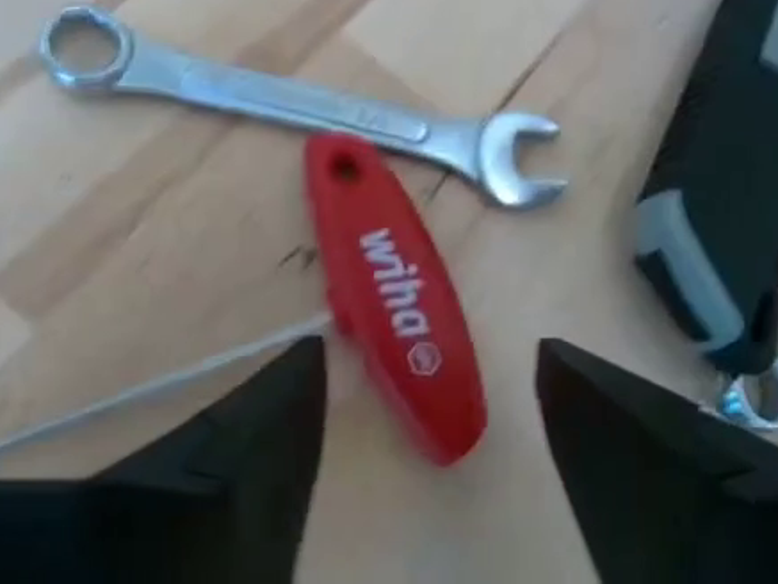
**Question:** If I'm looking into the lens and want the black-grey knife at (729, 173) moved next to the silver wrench at (283, 95), do I move it to my right or left?
**Answer:** right

**Question:** If a laser pointer's dot moved from the silver wrench at (283, 95) to the black-grey knife at (729, 173) on a screen displaying this picture, would it travel right or left?
**Answer:** right

